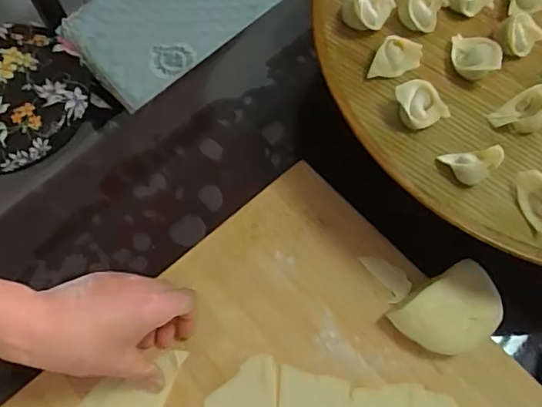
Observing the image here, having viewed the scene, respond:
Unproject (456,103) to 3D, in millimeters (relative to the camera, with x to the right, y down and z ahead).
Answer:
(152, -82, 440)

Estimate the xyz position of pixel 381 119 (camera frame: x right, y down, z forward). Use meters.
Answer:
(0.090, -0.068, 0.436)

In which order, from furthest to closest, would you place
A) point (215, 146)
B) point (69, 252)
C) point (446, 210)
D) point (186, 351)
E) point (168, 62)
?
point (168, 62)
point (215, 146)
point (69, 252)
point (186, 351)
point (446, 210)

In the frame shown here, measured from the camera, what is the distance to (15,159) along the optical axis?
34.77 inches

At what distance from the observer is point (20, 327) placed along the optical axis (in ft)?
1.113

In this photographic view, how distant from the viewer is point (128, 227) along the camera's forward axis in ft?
1.735

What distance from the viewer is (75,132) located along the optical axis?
913 millimetres

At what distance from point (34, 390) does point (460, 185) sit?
14.93 inches

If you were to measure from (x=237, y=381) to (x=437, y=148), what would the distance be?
0.252 meters

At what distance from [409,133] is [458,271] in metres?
0.129

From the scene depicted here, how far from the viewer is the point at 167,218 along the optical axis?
0.534 meters

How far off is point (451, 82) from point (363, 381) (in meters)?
0.262

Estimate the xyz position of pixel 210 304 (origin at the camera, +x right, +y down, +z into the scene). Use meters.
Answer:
(-0.054, 0.089, 0.477)

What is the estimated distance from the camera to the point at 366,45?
0.464 metres

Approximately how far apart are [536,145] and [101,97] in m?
0.808

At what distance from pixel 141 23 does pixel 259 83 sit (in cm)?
53.7

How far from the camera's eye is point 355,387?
0.449 meters

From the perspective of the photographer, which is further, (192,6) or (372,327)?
(192,6)

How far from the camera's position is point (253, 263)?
492 millimetres

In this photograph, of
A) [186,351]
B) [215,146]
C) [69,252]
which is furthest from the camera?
[215,146]

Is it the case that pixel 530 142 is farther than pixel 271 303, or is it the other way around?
pixel 271 303

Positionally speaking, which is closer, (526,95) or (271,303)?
(526,95)

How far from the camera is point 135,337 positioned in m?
0.387
